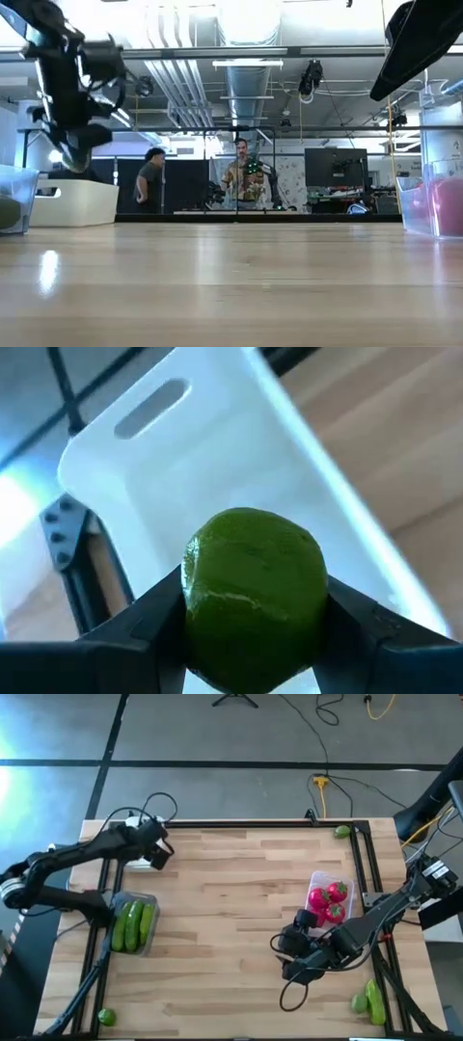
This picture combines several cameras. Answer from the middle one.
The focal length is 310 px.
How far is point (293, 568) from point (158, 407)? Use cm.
24.1 centimeters.
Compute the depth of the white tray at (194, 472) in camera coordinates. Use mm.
255 millimeters.
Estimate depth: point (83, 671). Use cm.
3.6 centimeters.
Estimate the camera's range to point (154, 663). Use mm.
62 millimeters.
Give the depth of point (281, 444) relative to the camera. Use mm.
231 millimeters.
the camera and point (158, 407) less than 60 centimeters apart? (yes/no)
Yes.
